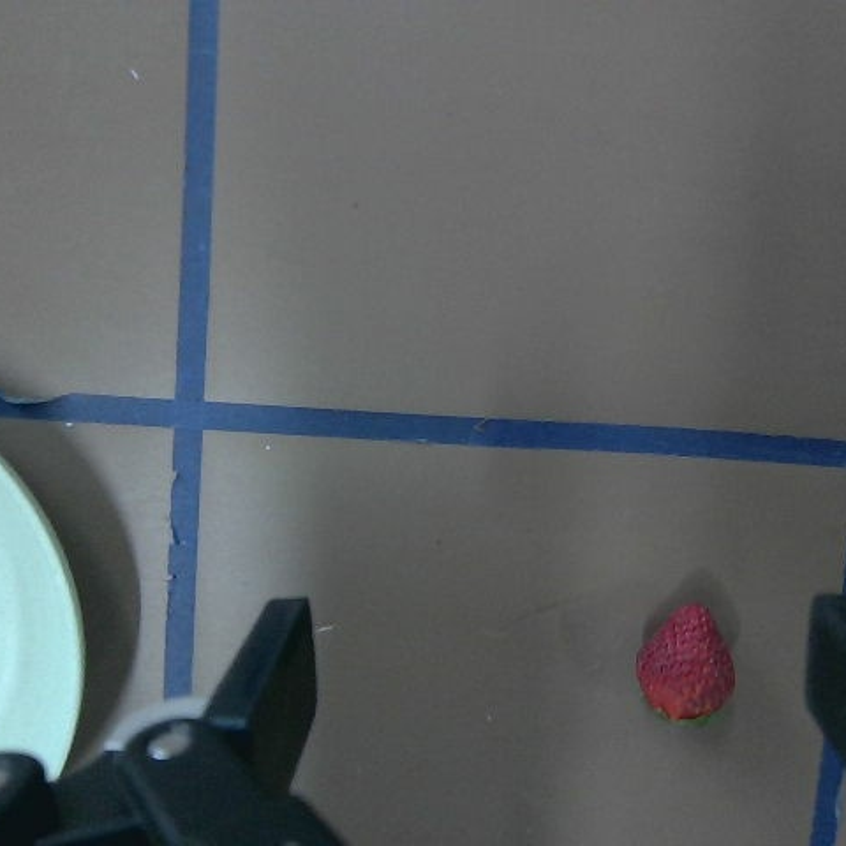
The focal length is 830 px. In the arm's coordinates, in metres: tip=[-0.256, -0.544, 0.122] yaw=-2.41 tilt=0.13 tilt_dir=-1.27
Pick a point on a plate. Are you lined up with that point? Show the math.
Plate: pixel (0, 615)
Spot straight below the gripper: (521, 497)
Offset right in the image ≈ -0.177 m
Offset up in the image ≈ -0.035 m
Image right, in the arm's axes = (cos(yaw), sin(yaw)) = (cos(-2.41), sin(-2.41)) = (-0.744, -0.668)
Image up, in the arm's axes = (-sin(yaw), cos(yaw)) = (0.668, -0.744)
Move = offset right · image right + offset up · image up = -0.177 · (-0.744, -0.668) + (-0.035) · (0.668, -0.744) = (0.108, 0.144) m
Goal = tip + move = (-0.256, -0.544) + (0.108, 0.144) = (-0.148, -0.400) m
Distance to move = √(0.108² + 0.144²) = 0.180 m
Lined up (within 0.02 m)? 0.180 ≥ 0.02, so no
